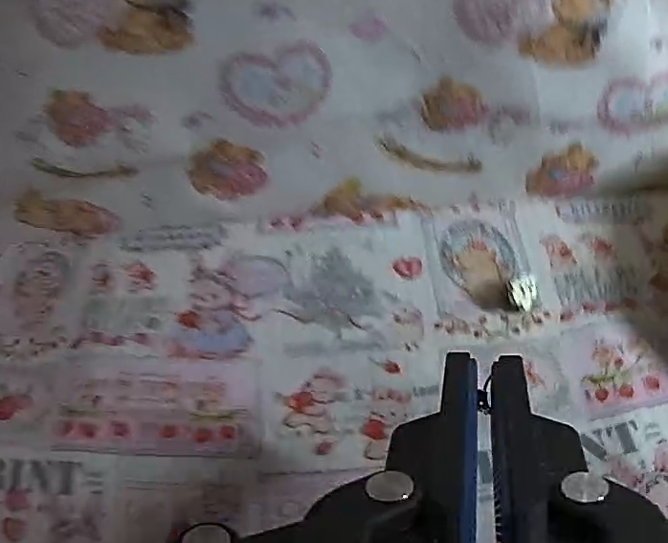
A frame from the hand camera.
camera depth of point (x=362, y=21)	16.9 centimeters
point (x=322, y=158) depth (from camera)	21.5 centimeters
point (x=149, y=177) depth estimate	21.5 centimeters
